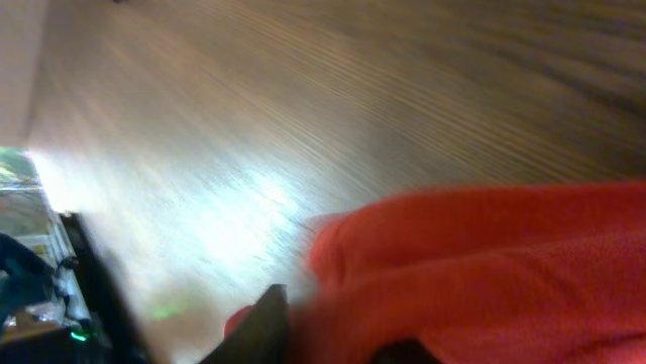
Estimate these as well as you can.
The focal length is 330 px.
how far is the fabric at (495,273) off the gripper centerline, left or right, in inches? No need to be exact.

right by 2 in

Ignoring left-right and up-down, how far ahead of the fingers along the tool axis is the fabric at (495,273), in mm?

roughly 14 mm

